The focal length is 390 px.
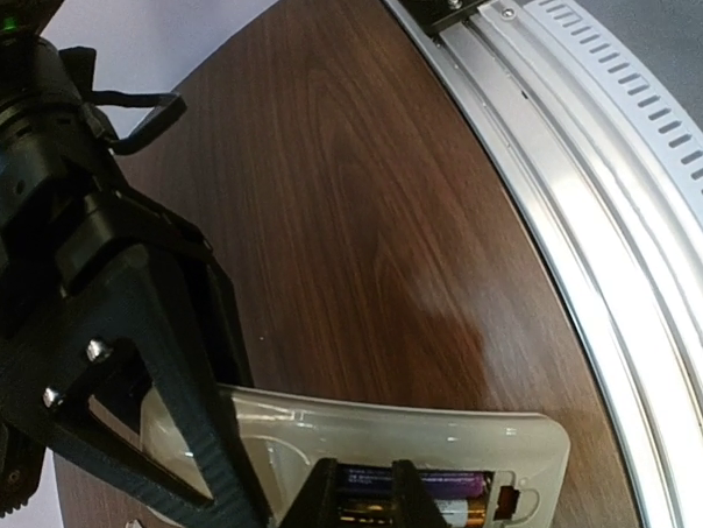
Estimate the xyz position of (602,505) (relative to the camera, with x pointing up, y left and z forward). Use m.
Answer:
(-0.121, -0.126, 0.143)

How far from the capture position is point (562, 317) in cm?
18.3

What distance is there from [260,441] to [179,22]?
22.71 inches

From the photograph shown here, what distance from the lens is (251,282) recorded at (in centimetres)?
30.1

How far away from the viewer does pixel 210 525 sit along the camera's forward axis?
8.3cm

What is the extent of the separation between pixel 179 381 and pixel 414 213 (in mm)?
192

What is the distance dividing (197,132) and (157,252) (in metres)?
0.40

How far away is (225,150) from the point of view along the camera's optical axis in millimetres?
376

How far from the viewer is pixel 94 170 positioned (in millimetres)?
80

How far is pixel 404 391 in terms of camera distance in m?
0.22

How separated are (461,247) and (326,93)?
0.19 metres

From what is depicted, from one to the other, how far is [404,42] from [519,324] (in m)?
0.25

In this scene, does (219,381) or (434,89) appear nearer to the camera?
(219,381)

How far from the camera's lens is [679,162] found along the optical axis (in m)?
0.17

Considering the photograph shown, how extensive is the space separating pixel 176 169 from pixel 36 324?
0.39 m

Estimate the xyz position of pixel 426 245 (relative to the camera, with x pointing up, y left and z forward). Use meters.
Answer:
(0.011, -0.046, 0.235)

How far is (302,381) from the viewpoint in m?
0.25

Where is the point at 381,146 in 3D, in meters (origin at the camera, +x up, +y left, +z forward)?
(0.085, -0.021, 0.275)

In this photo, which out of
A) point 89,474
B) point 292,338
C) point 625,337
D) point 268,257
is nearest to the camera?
point 625,337

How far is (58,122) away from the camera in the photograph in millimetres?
97

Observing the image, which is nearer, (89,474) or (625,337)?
(625,337)

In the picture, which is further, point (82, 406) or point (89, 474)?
point (89, 474)

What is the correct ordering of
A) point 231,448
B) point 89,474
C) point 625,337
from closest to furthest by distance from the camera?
point 231,448
point 625,337
point 89,474
